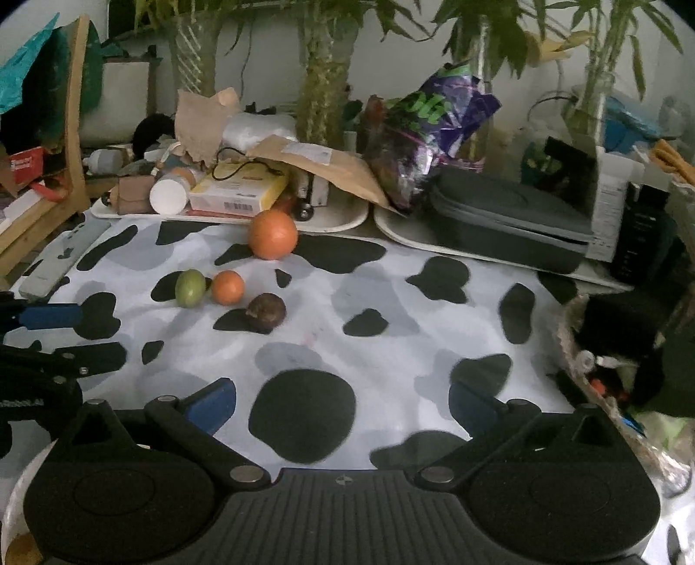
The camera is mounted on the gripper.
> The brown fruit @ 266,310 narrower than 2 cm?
no
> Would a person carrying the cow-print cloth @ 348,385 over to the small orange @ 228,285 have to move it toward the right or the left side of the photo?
left
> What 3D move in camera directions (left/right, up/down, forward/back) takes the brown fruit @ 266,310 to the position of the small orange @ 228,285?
left by 3.8 cm, up by 2.2 cm, forward by 1.2 cm
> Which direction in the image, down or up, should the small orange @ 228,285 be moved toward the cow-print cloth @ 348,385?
down
